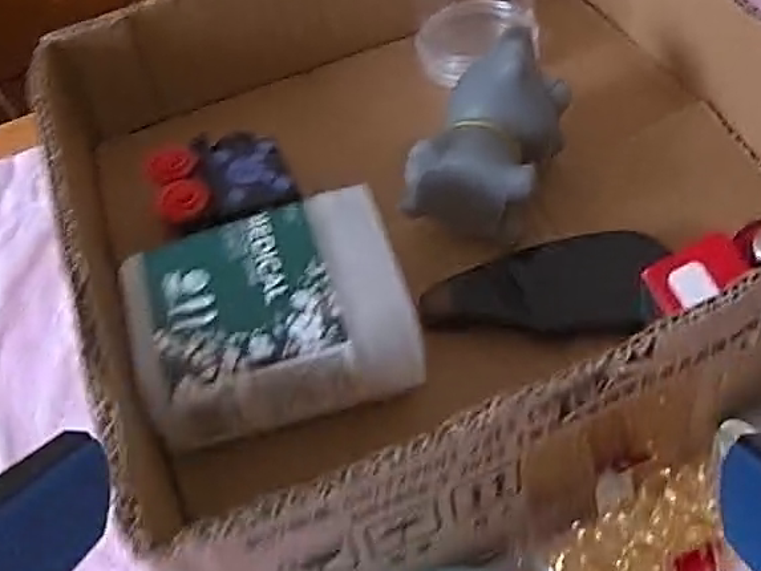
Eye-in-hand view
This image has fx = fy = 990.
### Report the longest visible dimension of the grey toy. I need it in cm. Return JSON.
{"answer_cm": 7.1}

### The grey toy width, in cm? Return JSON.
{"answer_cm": 3.9}

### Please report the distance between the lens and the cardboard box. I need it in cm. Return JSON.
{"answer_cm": 38.0}

